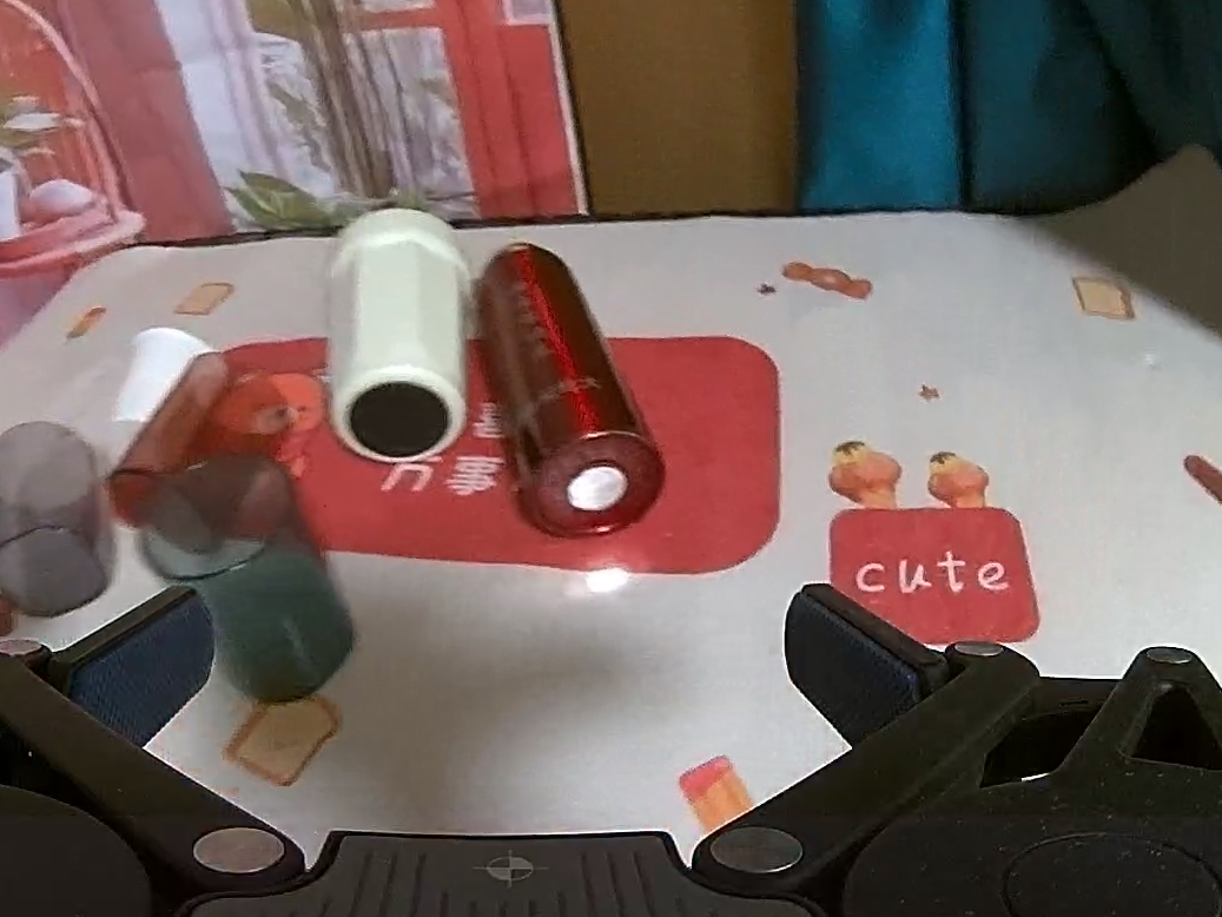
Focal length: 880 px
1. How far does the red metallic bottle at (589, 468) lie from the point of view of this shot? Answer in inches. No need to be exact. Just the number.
15
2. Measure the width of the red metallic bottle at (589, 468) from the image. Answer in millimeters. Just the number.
59
